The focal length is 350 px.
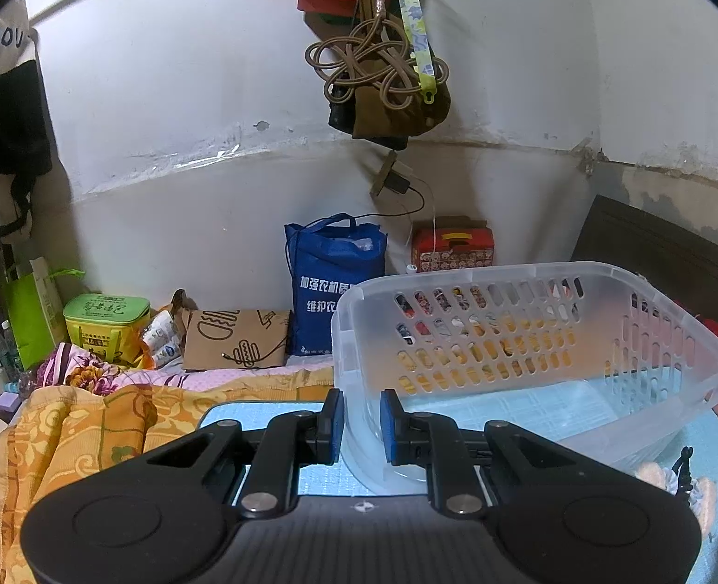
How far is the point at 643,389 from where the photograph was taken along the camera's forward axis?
22.0 cm

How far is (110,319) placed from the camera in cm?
77.4

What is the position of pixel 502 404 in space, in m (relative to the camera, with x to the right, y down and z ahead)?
(0.129, 0.099, 0.281)

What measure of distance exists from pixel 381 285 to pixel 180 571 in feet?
0.775

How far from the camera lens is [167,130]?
763 millimetres

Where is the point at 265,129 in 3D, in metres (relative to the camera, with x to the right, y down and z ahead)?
(-0.245, -0.435, 0.827)

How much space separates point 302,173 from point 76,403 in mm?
831

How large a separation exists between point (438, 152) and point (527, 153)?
0.330 meters

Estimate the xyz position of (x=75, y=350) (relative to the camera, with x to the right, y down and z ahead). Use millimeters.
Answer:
(-740, 133, 672)

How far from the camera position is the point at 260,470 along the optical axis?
6.8cm

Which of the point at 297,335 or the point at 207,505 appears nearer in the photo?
the point at 207,505

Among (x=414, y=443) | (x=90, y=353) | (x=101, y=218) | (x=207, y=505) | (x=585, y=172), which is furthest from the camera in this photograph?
(x=585, y=172)

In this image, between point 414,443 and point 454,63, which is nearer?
point 414,443

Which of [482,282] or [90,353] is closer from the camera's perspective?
[482,282]

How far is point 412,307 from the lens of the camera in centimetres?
26.6

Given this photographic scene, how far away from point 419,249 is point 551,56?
0.857 metres

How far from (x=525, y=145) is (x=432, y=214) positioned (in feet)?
1.359

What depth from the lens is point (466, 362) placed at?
287 mm

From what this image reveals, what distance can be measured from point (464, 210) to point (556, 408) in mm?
856

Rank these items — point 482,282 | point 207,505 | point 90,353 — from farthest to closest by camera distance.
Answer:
point 90,353, point 482,282, point 207,505

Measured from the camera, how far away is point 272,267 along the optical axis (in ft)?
3.202

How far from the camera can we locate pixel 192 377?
787 millimetres

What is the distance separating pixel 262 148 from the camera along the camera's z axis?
0.846 metres
